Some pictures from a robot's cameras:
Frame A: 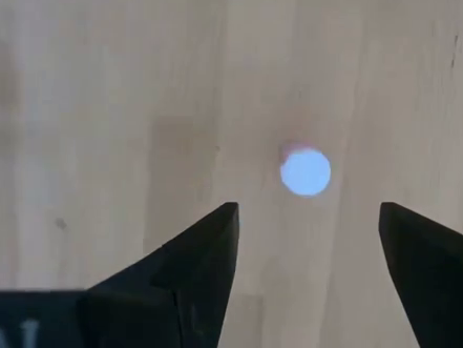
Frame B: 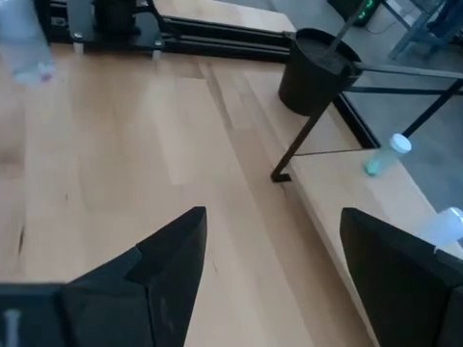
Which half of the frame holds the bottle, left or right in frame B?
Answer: right
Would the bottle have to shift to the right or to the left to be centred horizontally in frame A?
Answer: left
